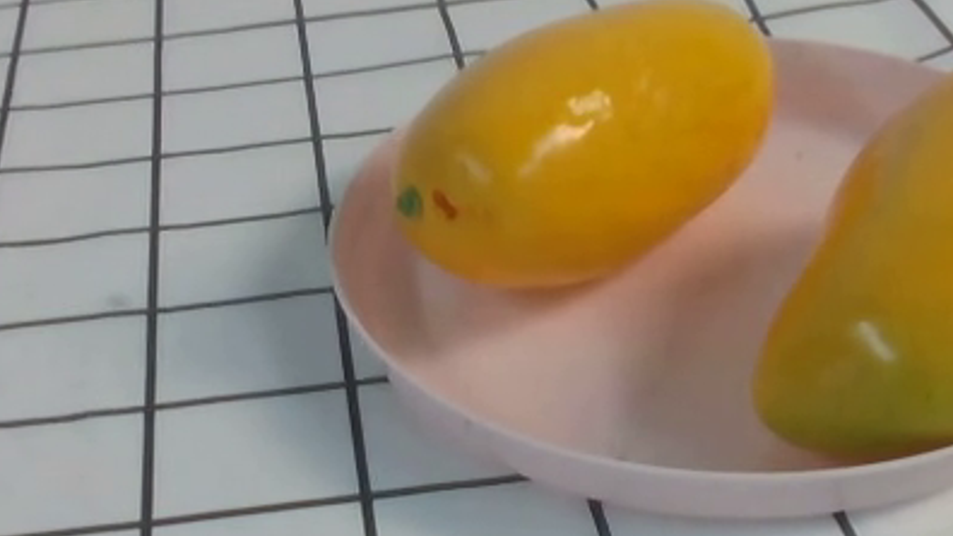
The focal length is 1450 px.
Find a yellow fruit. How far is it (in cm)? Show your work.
Pixel: (600, 130)
Endpoints: (517, 37), (655, 243)
Size in pixels = √((655 − 517)² + (243 − 37)²) = 248 px
True size ≈ 5.7 cm
Depth = focal length × true size / size in pixels = 1450 × 5.7 / 248 = 33.3 cm
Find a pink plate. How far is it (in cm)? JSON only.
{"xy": [605, 390], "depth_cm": 33.4}
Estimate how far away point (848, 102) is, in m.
0.400
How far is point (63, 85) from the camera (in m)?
0.478
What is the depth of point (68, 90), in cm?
47.5
